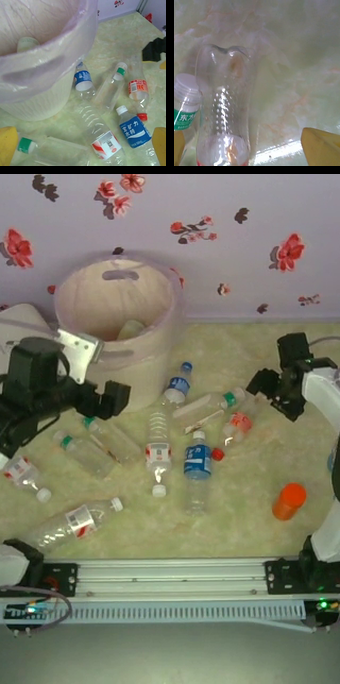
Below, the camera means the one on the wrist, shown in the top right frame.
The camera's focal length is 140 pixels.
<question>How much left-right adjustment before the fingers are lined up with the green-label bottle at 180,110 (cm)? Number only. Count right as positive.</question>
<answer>-7</answer>
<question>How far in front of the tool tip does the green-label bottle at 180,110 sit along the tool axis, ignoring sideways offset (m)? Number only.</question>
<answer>0.06</answer>
